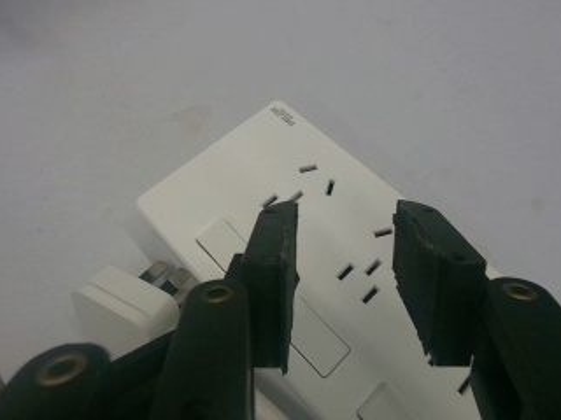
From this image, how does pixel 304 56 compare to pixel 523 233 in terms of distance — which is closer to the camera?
pixel 523 233

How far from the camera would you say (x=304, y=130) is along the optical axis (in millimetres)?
179

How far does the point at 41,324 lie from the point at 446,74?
0.247m

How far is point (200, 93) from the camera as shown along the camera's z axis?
8.98 inches

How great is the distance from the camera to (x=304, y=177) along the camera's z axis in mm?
167

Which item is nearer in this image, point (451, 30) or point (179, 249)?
point (179, 249)

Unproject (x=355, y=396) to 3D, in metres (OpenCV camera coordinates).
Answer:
(0.025, 0.063, 0.126)

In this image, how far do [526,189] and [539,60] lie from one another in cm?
9.8

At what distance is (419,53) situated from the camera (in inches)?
9.11

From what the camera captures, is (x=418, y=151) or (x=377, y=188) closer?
(x=377, y=188)

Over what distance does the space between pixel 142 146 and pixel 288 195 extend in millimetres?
96

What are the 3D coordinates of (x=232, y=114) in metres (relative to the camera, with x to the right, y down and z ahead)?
(-0.027, -0.054, 0.219)

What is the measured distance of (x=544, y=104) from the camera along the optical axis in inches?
8.13

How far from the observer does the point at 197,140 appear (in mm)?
212

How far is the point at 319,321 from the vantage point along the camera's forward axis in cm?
13.8

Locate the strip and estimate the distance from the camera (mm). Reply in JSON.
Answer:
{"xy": [319, 266], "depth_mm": 148}

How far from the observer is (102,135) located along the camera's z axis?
21.8cm

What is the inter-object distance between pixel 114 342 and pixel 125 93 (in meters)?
0.148
